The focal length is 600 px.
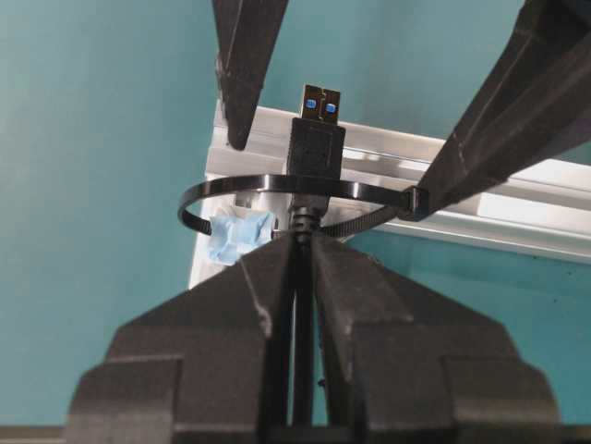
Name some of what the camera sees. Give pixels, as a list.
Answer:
- wire (314, 149)

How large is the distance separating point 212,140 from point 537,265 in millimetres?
136

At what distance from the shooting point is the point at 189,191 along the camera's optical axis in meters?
0.165

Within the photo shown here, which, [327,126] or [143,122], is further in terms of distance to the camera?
[143,122]

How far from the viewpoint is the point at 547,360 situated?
225 millimetres

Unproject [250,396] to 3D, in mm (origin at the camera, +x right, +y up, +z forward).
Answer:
(-5, -19, 69)

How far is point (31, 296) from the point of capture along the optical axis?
0.686 feet

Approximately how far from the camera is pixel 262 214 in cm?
19.7

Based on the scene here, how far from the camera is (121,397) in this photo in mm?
69

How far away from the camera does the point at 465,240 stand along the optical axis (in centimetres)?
22.4

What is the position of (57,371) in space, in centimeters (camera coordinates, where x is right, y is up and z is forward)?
(-7.9, -4.8, 20.2)

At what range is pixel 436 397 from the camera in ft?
0.227

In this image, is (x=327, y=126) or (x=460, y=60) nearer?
(x=327, y=126)

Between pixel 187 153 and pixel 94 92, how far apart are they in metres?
0.045

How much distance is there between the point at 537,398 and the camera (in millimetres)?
68

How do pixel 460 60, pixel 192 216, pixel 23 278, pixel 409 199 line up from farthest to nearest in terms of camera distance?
pixel 460 60
pixel 23 278
pixel 192 216
pixel 409 199

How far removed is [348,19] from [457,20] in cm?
5.1

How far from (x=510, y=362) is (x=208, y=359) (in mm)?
37
